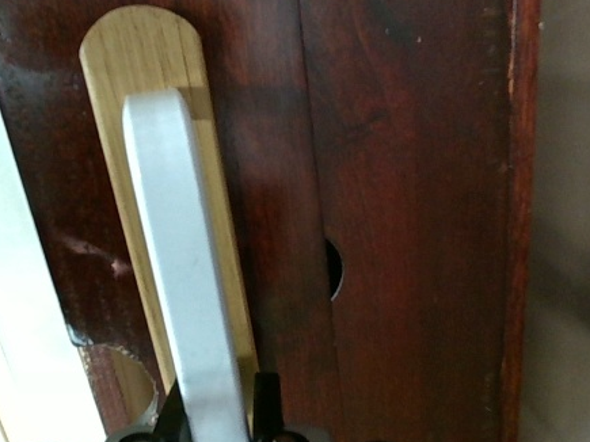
Question: I need to know which of the spot at (x=460, y=376) and the white loop handle at (x=178, y=228) is farther from the camera.
Answer: the spot at (x=460, y=376)

Question: The spot at (x=361, y=336) farther than the pale wooden strip at (x=129, y=50) by?
Answer: around 0.115m

Question: am i right that the spot at (x=140, y=84) is further from camera than the spot at (x=316, y=281)
Return a boolean.
Answer: false

Question: Between the white loop handle at (x=178, y=228) and the pale wooden strip at (x=129, y=50), what's the distance?
Answer: around 0.052m

